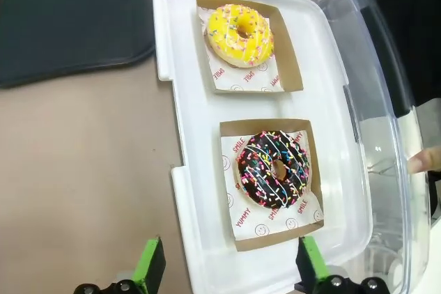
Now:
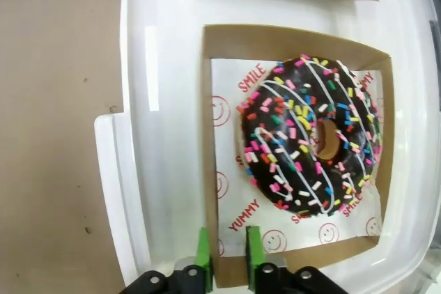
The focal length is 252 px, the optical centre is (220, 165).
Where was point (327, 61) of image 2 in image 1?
[274, 132]
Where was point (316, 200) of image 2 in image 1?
[278, 198]
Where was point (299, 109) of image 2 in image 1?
[264, 156]
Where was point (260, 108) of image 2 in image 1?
[247, 158]
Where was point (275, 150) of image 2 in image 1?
[256, 175]
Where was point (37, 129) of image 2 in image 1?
[124, 176]
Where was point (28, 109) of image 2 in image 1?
[117, 164]
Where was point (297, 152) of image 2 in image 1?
[266, 175]
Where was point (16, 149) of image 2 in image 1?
[108, 188]
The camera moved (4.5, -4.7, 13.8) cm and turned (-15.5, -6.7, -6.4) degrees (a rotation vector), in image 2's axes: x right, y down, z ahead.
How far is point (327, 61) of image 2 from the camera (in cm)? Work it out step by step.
Same point in image 1: (274, 132)
Lens distortion: too large to triangulate
Depth by eye ≈ 12.2 cm
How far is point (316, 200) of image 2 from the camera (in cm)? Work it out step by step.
Same point in image 1: (278, 198)
Lens distortion: too large to triangulate
Depth by eye ≈ 12.7 cm
